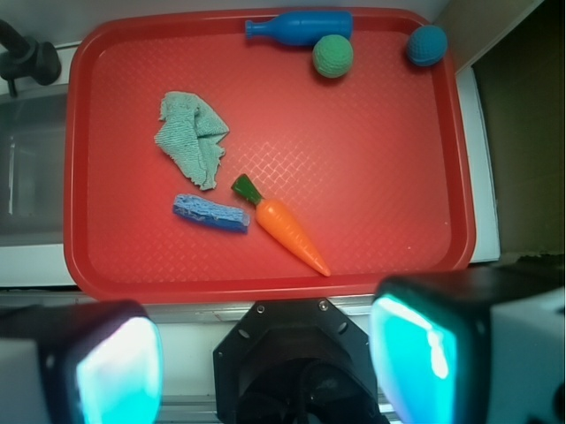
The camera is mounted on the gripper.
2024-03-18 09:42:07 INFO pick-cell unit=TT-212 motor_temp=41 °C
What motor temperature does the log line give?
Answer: 41 °C
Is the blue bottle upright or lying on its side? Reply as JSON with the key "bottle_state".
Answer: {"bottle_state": "lying on its side"}
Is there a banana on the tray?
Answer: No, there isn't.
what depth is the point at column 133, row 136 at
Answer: ~29.4 cm.
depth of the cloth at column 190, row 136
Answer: ~27.8 cm.
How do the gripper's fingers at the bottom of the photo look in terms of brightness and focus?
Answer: They are blurry, with bright, washed-out cyan-white patches.
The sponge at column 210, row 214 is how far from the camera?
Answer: ~27.1 cm.
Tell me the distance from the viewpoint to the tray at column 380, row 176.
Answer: ~29.2 cm.
